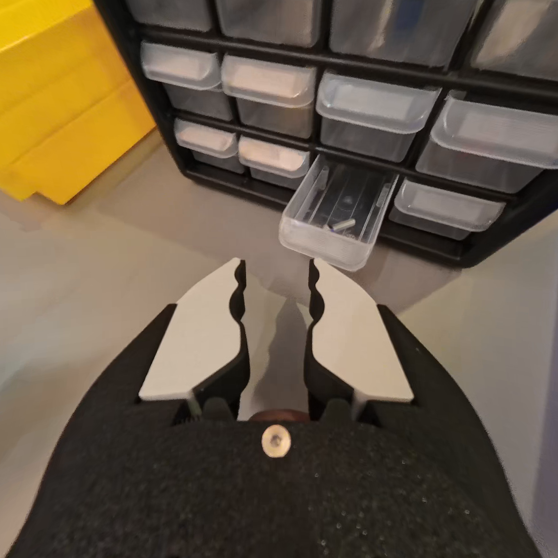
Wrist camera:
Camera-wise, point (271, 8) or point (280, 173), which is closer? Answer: Point (271, 8), by the look of it.
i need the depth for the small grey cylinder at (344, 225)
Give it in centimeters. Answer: Maybe 18.1 cm.
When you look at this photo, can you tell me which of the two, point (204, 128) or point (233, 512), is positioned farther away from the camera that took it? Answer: Looks like point (204, 128).
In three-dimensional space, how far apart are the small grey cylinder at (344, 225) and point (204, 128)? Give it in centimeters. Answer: About 13.1 cm apart.
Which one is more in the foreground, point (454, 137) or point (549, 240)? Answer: point (454, 137)
